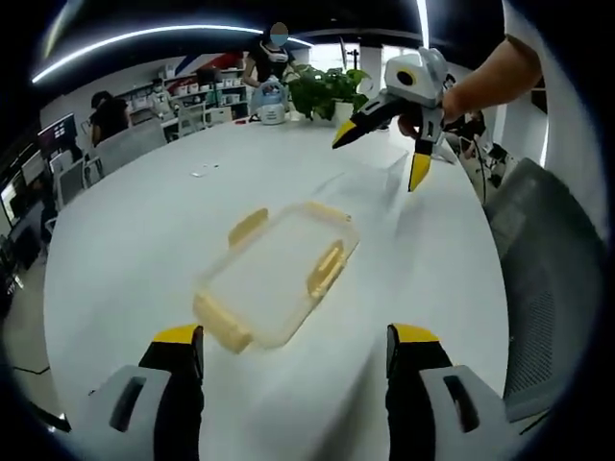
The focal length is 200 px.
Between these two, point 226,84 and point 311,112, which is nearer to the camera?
point 311,112

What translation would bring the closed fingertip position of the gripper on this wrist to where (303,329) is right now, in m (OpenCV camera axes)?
(0.002, 0.029, 0.030)

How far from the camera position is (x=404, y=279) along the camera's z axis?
19.0cm

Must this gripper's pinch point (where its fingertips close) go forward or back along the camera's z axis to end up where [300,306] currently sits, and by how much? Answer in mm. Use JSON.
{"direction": "forward", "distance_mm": 46}

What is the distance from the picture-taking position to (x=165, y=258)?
0.209 metres

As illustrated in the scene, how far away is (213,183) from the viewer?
0.360 meters

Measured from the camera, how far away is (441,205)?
1.008ft

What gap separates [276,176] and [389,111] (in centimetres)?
23.3

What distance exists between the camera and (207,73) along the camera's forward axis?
9.257 feet

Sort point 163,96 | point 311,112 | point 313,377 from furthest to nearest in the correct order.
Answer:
point 163,96, point 311,112, point 313,377

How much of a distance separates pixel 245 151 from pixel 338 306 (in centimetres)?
48.2

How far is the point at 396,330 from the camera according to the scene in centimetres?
9.6

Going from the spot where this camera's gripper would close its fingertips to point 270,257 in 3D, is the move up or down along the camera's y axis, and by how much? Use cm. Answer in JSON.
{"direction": "up", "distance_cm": 2.4}

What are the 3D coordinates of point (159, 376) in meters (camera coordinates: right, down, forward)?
(-0.056, 0.056, 0.048)

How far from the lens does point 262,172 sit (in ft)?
1.272

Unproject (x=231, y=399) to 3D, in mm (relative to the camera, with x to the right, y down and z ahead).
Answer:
(-53, 122, 104)

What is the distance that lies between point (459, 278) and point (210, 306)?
0.265m

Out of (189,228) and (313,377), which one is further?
(189,228)

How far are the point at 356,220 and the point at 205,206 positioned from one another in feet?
0.762

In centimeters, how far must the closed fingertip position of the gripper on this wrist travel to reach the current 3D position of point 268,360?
5.4

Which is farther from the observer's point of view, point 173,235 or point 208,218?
point 208,218

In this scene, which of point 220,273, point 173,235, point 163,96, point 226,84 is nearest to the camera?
point 220,273

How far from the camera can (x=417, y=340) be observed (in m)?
0.081

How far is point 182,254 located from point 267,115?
793 millimetres

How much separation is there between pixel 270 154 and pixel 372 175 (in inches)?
9.96

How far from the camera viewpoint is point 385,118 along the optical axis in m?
0.249

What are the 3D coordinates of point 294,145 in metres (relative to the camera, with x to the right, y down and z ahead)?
(-0.026, -0.245, 0.533)
